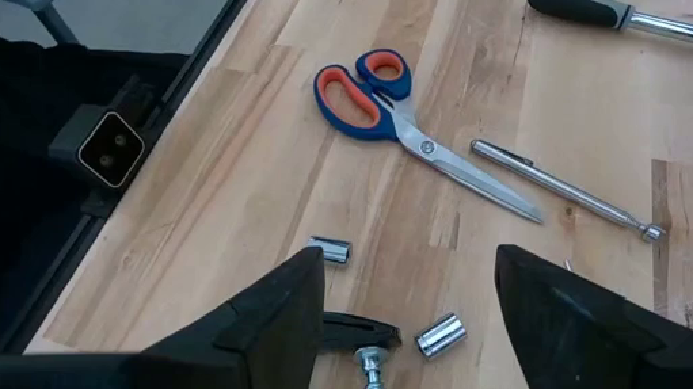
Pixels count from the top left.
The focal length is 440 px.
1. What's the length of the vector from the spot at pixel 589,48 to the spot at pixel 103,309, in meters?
0.407 m.
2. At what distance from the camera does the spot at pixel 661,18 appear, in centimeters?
33.2 cm.
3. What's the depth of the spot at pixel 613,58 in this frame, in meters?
0.335 m.
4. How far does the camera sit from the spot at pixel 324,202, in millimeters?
307 mm.
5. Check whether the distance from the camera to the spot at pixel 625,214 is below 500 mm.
Yes.
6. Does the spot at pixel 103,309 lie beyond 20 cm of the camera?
Yes.
